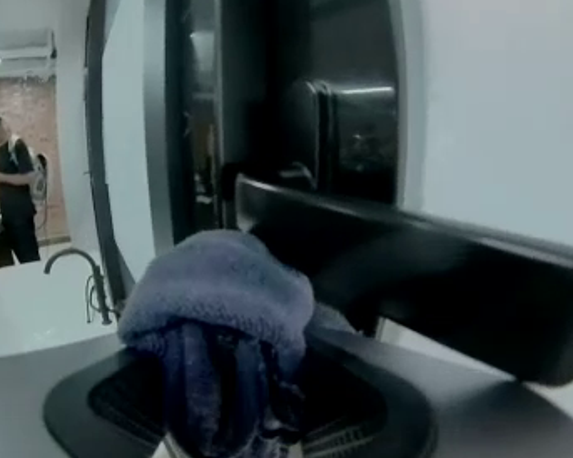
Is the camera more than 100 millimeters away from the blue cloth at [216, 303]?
No
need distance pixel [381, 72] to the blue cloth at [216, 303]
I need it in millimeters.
From pixel [381, 72] to the blue cloth at [216, 303] it is 109 millimeters.
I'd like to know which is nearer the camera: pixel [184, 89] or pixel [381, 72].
Between pixel [184, 89] and pixel [381, 72], the one that comes first in depth is pixel [381, 72].
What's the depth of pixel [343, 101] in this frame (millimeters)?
The estimated depth of pixel [343, 101] from the camera is 107 millimeters.
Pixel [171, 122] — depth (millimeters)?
The camera sees pixel [171, 122] at a depth of 145 millimeters.
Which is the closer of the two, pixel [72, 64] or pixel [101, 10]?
The nearer to the camera, of pixel [72, 64] and pixel [101, 10], is pixel [101, 10].
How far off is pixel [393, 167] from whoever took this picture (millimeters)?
Relative to the camera, pixel [393, 167] sits at a depth of 103 millimeters.
